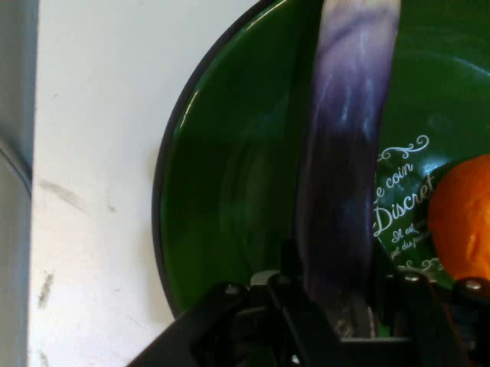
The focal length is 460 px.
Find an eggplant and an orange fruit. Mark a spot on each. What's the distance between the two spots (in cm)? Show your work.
Eggplant: at (344, 176), depth: about 16.7 cm
Orange fruit: at (464, 218), depth: about 18.2 cm
Difference in the image plane: about 5.2 cm
Depth difference = 18.2 - 16.7 = 1.5 cm
Distance = sqrt(difference in the image plane^2 + depth difference^2) = sqrt(5.2^2 + 1.5^2) = 5.4 cm
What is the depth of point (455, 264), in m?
0.191
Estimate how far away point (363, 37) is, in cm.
16.3
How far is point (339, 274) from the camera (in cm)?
16.7
